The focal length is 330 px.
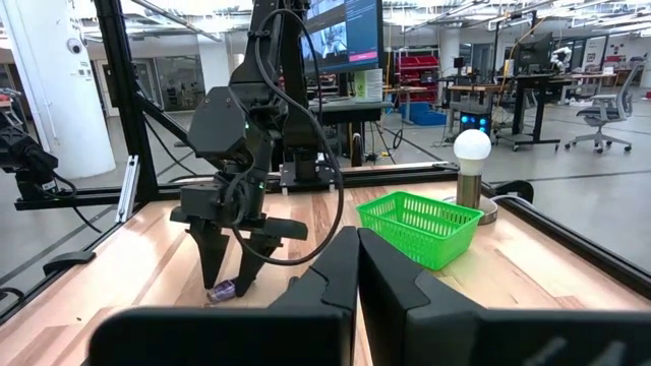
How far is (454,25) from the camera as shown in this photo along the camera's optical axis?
457.7 centimetres

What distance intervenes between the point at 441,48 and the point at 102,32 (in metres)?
4.89

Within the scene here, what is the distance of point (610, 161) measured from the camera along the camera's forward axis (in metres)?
3.60

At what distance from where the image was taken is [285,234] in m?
0.38

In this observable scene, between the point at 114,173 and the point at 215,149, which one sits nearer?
the point at 215,149

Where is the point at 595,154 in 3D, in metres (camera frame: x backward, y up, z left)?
(-3.878, 0.365, -3.220)

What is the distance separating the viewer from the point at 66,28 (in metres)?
3.29

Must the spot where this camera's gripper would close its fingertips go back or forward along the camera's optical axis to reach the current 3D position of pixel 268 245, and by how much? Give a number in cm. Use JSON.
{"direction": "forward", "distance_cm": 29.8}

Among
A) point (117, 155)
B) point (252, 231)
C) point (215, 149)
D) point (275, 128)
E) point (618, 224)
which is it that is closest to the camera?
point (215, 149)

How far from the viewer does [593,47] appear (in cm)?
433.1

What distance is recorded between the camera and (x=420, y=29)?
4.65 metres

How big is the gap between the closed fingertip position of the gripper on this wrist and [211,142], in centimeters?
27.5

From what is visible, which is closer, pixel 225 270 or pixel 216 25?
pixel 225 270

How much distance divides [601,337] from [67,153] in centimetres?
440.6

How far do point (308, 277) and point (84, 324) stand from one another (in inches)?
16.45

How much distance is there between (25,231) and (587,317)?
3.55 m

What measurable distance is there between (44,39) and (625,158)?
20.479 ft

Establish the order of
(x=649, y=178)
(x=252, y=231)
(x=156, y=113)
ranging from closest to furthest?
(x=252, y=231) < (x=156, y=113) < (x=649, y=178)

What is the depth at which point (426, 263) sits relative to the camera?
1.405 feet

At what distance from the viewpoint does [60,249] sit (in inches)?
92.10

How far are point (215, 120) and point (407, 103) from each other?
485.7 centimetres

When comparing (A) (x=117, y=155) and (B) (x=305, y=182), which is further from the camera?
(A) (x=117, y=155)

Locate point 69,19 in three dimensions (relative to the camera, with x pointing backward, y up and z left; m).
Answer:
(-3.289, 1.660, 2.562)

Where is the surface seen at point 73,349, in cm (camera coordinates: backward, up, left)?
(-33.5, -16.9, 25.7)

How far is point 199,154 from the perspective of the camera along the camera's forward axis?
34.5 cm

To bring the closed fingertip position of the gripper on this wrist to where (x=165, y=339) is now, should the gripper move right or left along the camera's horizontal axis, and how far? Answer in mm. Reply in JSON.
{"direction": "left", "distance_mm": 28}

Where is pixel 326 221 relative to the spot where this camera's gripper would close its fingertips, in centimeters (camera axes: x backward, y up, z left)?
(-48.4, -4.7, 0.8)
